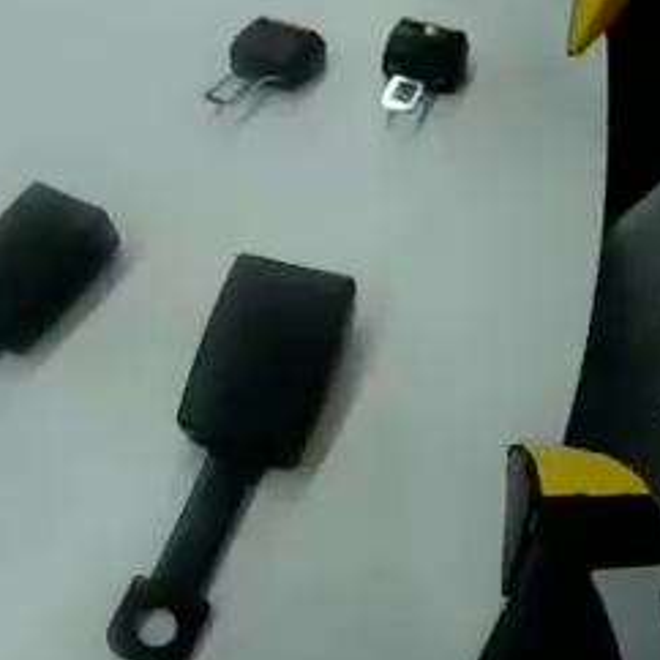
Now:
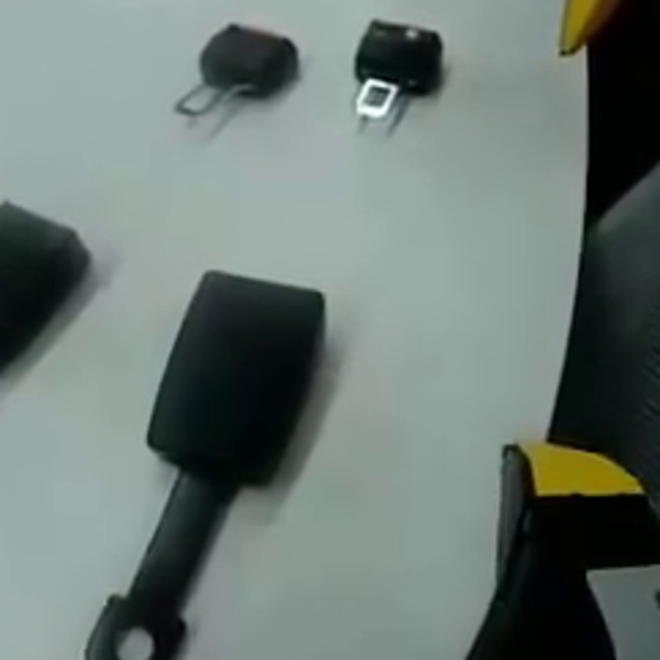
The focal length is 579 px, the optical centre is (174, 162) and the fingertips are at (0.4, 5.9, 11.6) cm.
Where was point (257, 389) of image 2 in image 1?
[286, 373]
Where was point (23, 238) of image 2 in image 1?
[52, 219]
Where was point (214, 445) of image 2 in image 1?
[241, 429]
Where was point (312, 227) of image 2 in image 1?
[341, 216]
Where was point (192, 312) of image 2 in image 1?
[224, 294]
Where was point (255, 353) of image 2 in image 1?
[284, 337]
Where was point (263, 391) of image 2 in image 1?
[291, 375]
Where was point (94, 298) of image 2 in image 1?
[122, 279]
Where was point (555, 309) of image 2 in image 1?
[573, 305]
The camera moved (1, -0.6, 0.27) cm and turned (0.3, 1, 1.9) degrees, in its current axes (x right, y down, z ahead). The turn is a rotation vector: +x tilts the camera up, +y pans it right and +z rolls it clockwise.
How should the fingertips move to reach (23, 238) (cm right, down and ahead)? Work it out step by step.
In image 1: (52, 219)
Lens distortion: too large to triangulate
Estimated depth ≈ 25.2 cm
Right of the camera ≈ -6.8 cm
Down from the camera ≈ 3.4 cm
From the fingertips = (right, down, depth) − fingertips = (-6.8, 3.4, 25.2) − (0.4, 5.9, 11.6) = (-7.2, -2.5, 13.6) cm
Between the fingers? no
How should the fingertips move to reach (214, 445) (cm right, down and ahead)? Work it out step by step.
In image 1: (241, 429)
Lens distortion: too large to triangulate
Estimated depth ≈ 17.7 cm
Right of the camera ≈ 1.3 cm
Down from the camera ≈ 9.5 cm
From the fingertips = (right, down, depth) − fingertips = (1.3, 9.5, 17.7) − (0.4, 5.9, 11.6) = (0.9, 3.6, 6.1) cm
Between the fingers? no
